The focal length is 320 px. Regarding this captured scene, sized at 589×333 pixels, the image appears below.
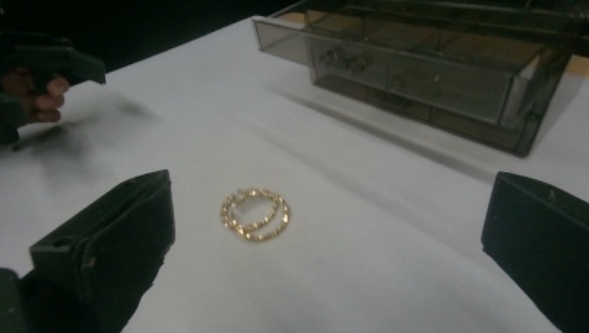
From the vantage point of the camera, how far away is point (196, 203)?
25.9 centimetres

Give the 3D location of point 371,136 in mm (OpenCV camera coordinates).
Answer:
(72, -28, 297)

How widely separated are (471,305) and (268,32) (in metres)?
0.256

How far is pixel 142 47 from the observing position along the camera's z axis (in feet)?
1.938

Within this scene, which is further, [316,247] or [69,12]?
[69,12]

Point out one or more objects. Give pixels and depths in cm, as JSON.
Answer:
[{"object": "drawer box", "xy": [424, 67], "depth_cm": 19.3}]

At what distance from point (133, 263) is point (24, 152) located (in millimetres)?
397

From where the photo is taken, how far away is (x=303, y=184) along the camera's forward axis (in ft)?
0.855

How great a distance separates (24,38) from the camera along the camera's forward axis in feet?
1.025

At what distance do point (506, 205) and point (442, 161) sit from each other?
0.618 feet

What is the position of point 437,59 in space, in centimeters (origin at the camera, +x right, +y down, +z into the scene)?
(8.2, -6.2, 18.1)

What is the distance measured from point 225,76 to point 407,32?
0.866 ft

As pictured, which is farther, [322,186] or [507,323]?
[322,186]

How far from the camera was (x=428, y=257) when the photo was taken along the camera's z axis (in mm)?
195

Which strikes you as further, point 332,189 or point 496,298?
point 332,189

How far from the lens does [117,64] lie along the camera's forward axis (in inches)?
22.59

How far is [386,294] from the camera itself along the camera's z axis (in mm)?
182

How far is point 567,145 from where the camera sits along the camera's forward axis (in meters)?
0.253
